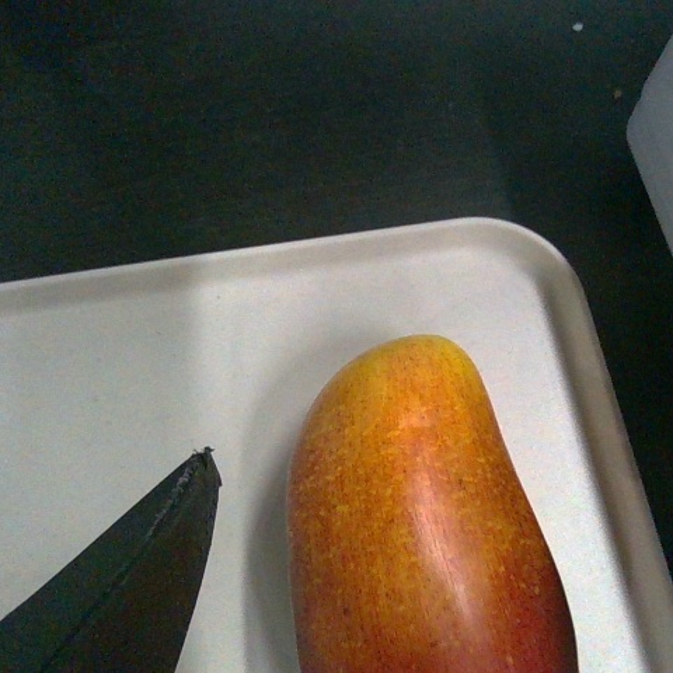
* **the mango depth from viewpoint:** 4.2 inches.
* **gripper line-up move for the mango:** 0.1 inches left, 0.8 inches down.
